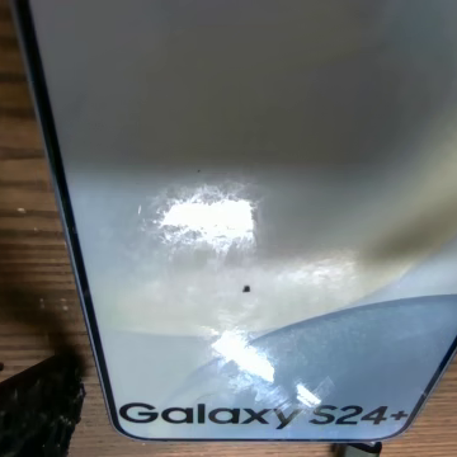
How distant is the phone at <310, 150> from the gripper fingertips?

About 2.2 inches straight-line.

